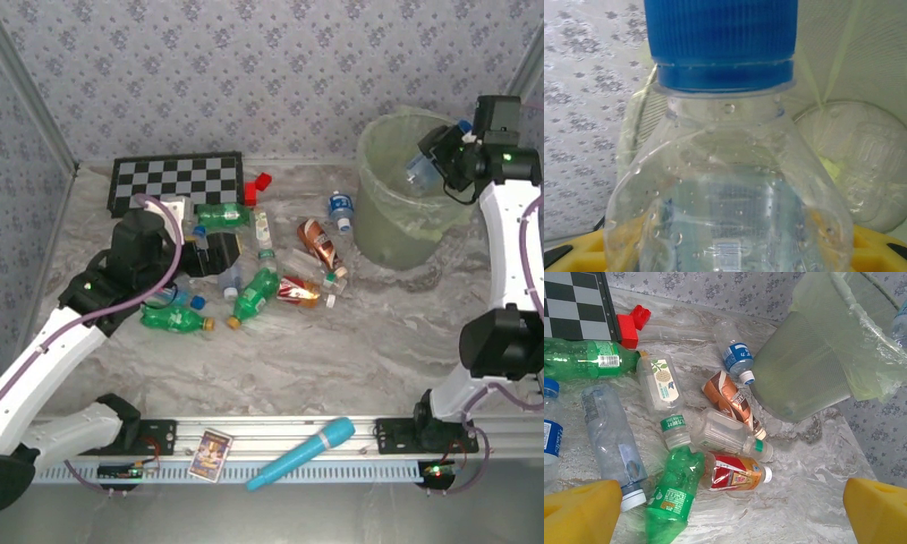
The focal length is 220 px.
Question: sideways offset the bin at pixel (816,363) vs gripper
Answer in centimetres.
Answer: right by 15.6 cm

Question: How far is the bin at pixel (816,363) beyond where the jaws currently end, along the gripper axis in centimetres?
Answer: around 33.6 cm

